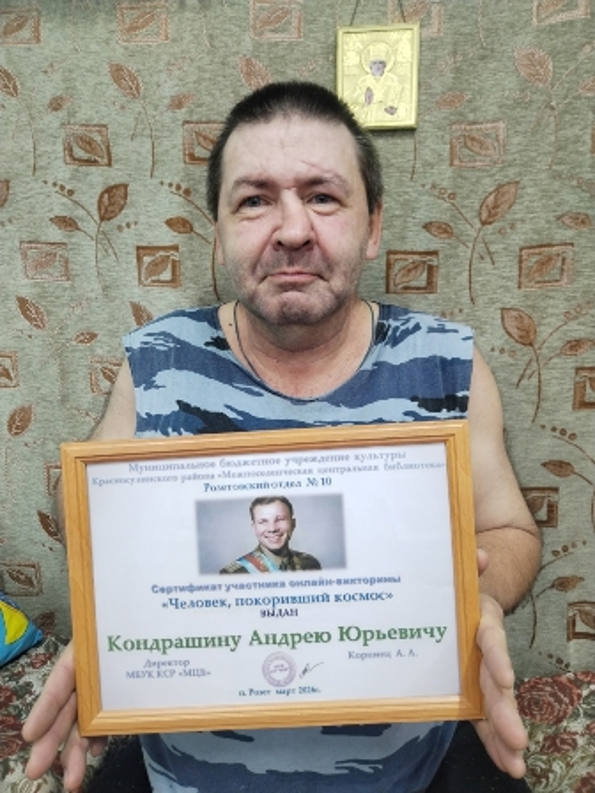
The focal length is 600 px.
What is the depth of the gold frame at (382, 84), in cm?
78.5
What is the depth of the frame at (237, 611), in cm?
48.0
